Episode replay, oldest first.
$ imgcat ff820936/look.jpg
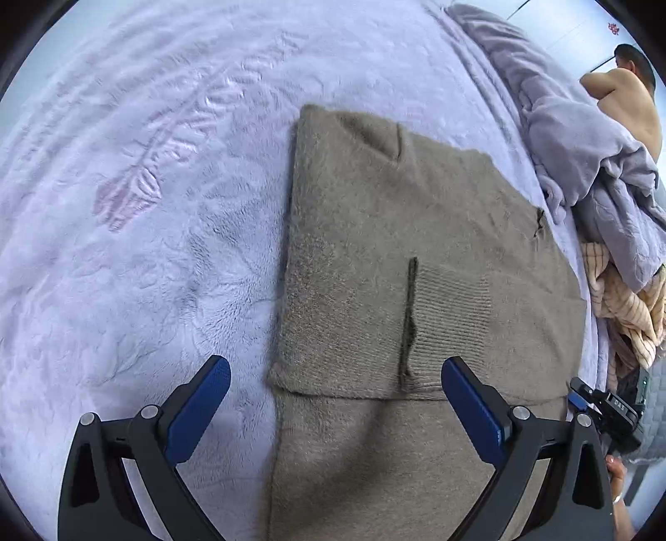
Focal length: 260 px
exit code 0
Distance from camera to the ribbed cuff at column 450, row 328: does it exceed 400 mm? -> No.
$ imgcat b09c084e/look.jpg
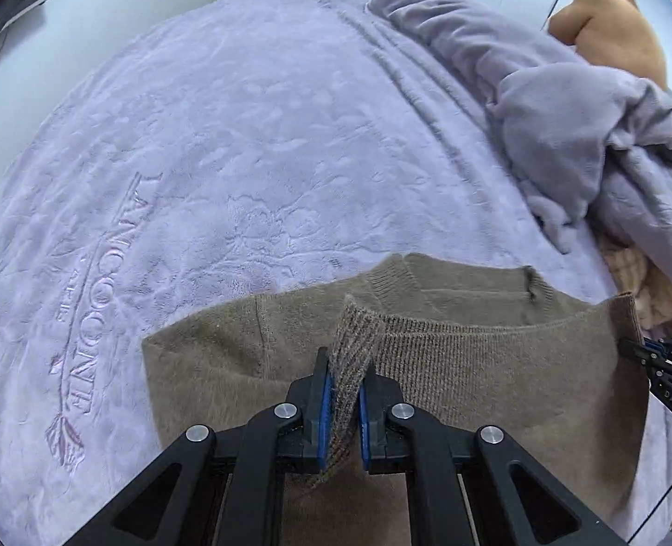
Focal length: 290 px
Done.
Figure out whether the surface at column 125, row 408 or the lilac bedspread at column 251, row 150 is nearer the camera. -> The surface at column 125, row 408.
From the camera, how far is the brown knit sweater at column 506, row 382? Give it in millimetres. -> 137 mm.
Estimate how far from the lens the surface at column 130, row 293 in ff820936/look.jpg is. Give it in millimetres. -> 101 mm.
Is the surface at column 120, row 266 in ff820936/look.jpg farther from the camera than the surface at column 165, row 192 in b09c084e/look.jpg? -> No.
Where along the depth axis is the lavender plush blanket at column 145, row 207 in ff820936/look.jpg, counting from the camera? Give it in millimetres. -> 110 mm.
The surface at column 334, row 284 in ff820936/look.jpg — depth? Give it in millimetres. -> 135 mm.
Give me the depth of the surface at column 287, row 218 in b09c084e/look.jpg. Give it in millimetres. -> 198 mm.
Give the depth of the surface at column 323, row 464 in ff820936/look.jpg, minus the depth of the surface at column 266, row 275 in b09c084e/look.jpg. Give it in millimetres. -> -63 mm.
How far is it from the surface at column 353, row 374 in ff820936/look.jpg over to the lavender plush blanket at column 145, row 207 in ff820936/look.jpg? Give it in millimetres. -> 146 mm.
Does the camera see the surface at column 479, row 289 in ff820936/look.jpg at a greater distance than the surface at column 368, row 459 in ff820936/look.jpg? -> Yes.
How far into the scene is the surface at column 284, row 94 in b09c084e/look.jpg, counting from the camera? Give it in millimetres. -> 265 mm.
